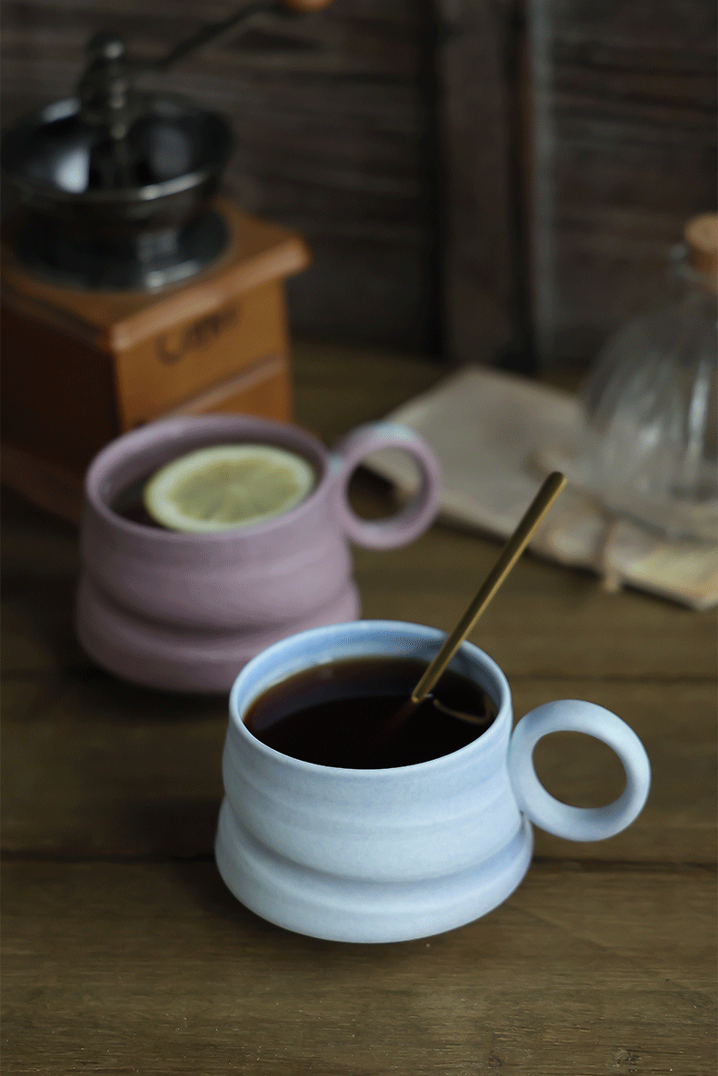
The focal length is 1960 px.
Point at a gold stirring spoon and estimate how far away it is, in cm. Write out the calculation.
Position in the image: (479, 607)
Edges: (391, 736), (559, 473)
Size in pixels = √((559 − 391)² + (736 − 473)²) = 312 px
Physical size ≈ 9.0 cm
Distance from the camera = focal length × physical size ÷ size in pixels = 1960 × 9.0 ÷ 312 = 56.5 cm
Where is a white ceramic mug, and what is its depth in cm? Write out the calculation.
Position in the image: (400, 812)
Edges: (219, 831), (648, 769)
Size in pixels = √((648 − 219)² + (831 − 769)²) = 433 px
Physical size ≈ 12.3 cm
Distance from the camera = focal length × physical size ÷ size in pixels = 1960 × 12.3 ÷ 433 = 55.7 cm
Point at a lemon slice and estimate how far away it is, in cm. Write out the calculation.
Position in the image: (227, 488)
Edges: (145, 500), (314, 472)
Size in pixels = √((314 − 145)² + (500 − 472)²) = 171 px
Physical size ≈ 6.0 cm
Distance from the camera = focal length × physical size ÷ size in pixels = 1960 × 6.0 ÷ 171 = 68.8 cm
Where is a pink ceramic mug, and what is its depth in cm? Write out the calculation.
Position in the image: (228, 570)
Edges: (76, 618), (438, 467)
Size in pixels = √((438 − 76)² + (618 − 467)²) = 392 px
Physical size ≈ 13.4 cm
Distance from the camera = focal length × physical size ÷ size in pixels = 1960 × 13.4 ÷ 392 = 67.0 cm
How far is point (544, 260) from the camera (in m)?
0.929
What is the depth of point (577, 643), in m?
0.724
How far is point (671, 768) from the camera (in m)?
0.658
